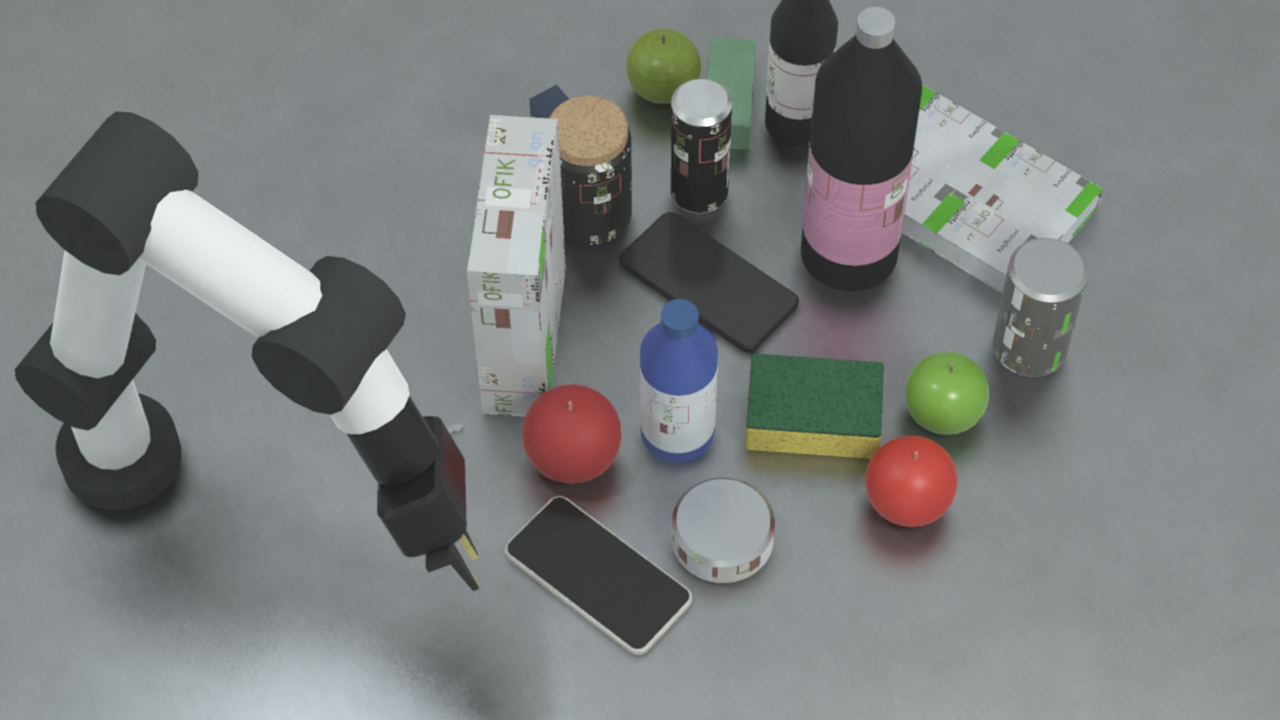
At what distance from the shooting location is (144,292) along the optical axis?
2.134m

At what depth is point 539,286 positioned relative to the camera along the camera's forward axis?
6.248 feet

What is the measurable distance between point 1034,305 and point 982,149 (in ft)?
0.797

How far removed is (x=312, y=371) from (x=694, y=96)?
554mm

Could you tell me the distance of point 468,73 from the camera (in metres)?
2.272

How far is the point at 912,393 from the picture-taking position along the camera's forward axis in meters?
2.016

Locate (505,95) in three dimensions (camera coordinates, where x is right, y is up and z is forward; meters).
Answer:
(-0.127, 0.250, 2.257)

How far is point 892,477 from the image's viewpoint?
1.951 meters

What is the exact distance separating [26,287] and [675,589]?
0.656 meters

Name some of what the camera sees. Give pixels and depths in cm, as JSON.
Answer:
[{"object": "can", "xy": [723, 530], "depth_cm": 195.8}]

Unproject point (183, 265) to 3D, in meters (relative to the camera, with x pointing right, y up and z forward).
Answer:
(-0.314, 0.065, 1.645)

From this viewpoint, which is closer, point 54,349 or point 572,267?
point 54,349

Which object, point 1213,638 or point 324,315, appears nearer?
point 324,315

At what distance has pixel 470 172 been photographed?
2.207 meters

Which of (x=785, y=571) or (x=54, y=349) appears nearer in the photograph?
(x=54, y=349)

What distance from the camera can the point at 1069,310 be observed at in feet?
6.562

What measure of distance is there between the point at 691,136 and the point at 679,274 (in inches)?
5.05

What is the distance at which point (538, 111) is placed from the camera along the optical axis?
2216 millimetres
